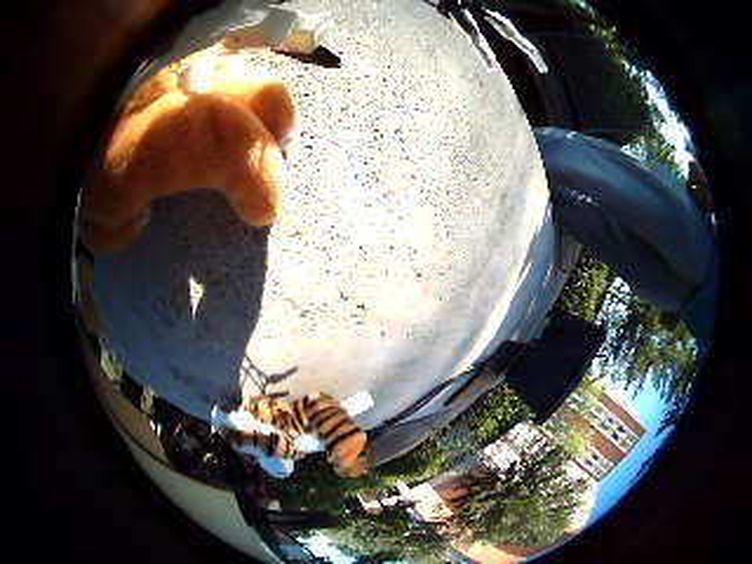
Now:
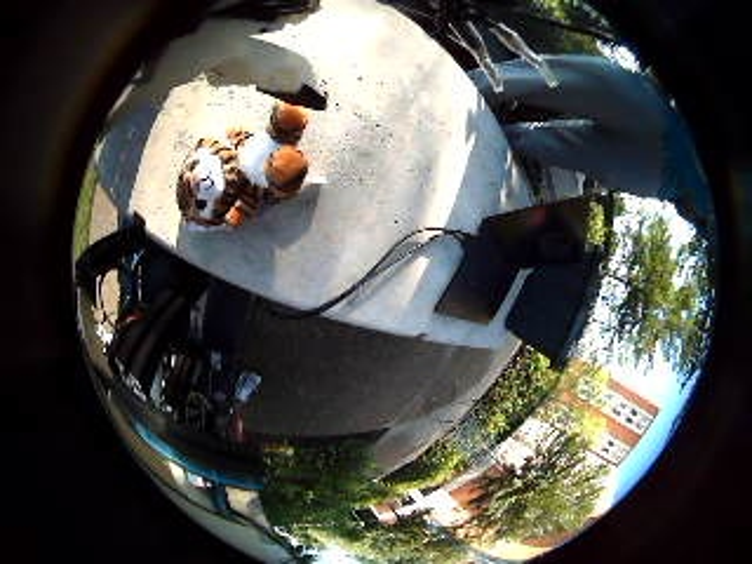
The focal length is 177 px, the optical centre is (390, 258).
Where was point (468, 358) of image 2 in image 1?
hidden
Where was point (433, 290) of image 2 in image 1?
[447, 393]
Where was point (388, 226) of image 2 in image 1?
[422, 387]
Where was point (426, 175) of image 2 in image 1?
[467, 342]
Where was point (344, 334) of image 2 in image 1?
hidden
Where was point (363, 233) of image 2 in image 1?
[399, 398]
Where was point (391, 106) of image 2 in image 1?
[453, 299]
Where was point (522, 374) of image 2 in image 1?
hidden
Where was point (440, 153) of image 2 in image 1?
[488, 315]
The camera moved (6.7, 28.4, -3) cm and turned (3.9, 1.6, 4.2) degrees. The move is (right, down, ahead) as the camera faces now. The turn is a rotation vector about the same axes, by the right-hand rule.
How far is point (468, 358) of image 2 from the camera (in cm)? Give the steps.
Match in image 1: hidden, so can't triangulate
Estimated depth ≈ 180.2 cm
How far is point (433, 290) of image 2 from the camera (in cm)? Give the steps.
Match in image 1: (447, 393)
Lens distortion: too large to triangulate
Estimated depth ≈ 37.7 cm
